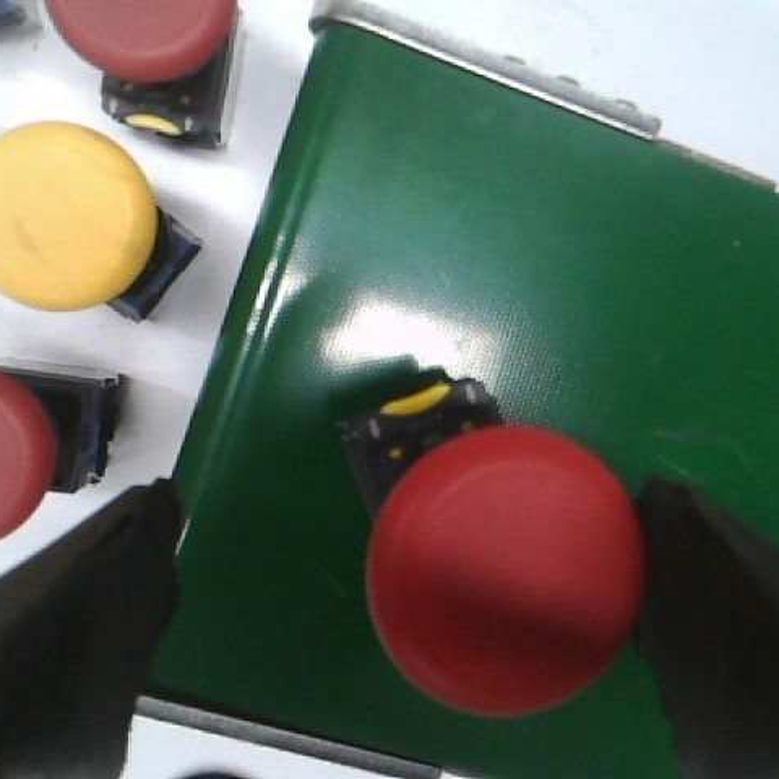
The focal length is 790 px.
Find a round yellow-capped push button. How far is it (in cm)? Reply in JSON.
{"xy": [57, 210], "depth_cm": 16.2}
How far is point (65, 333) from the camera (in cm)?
23.4
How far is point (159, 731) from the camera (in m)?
0.24
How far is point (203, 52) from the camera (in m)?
0.16
